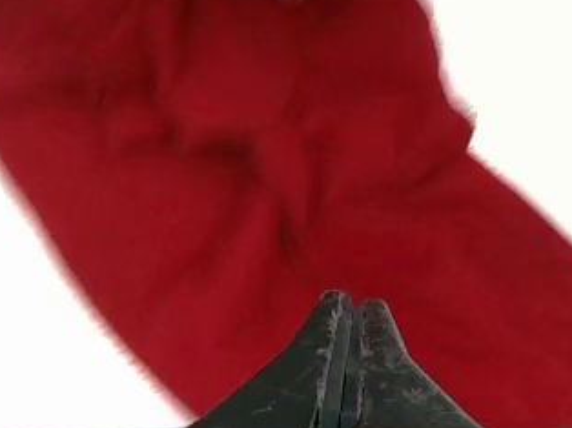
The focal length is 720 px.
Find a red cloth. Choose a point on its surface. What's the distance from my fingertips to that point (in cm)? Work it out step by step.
Where the fingertips would meet: pixel (359, 308), depth ≈ 14.9 cm
Red cloth: pixel (223, 152), depth ≈ 31.8 cm
Forward = object depth - fingertip depth = 31.8 - 14.9 = 16.9 cm
Right of the fingertips ≈ -6.8 cm
Down from the fingertips ≈ -5.1 cm
Straight-line distance = √(forward² + right² + down²) = √(16.9² + (-6.8)² + (-5.1)²) = 18.9 cm
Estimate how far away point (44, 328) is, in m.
0.302
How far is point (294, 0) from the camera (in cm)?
33.5
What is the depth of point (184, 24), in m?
0.322
